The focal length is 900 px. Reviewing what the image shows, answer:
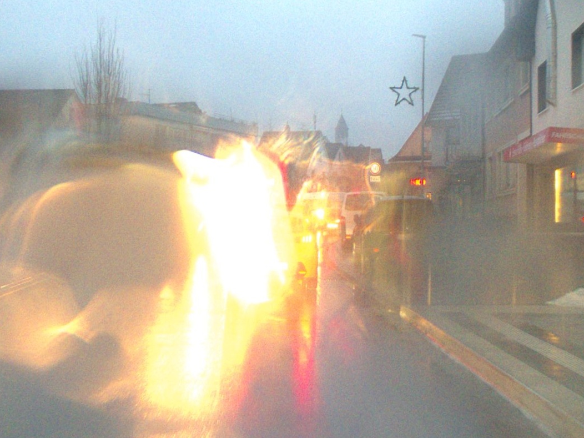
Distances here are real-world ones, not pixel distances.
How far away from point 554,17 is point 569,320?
44.2 ft

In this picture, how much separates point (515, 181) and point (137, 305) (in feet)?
67.3

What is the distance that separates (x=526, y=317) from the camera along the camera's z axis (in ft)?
38.1

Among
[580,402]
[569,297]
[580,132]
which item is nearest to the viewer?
[580,402]

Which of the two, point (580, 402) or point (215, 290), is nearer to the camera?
point (580, 402)

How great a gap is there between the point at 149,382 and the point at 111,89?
26.8 meters

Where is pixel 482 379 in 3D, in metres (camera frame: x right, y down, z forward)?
(1.75, 1.41, 8.25)

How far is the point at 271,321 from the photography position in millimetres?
16232

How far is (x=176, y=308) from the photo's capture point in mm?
13466

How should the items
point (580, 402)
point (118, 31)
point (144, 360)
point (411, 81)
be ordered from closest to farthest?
1. point (580, 402)
2. point (144, 360)
3. point (118, 31)
4. point (411, 81)

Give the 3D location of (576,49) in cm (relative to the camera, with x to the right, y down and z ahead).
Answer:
(671, -381, 2095)

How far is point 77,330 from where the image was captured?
11.4 metres

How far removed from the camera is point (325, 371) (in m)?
8.42

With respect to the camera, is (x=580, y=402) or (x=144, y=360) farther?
(x=144, y=360)

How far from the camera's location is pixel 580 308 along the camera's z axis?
12.4 metres

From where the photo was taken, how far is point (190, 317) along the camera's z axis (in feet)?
40.8

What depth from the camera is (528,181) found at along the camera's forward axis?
29434mm

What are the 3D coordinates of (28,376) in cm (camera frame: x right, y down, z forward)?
(-238, 135, 818)

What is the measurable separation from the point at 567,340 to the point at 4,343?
6255mm

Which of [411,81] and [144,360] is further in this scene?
[411,81]

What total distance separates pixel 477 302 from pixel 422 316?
275cm

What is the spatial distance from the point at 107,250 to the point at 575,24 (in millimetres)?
18201

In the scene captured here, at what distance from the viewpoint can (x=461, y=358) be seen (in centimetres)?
914
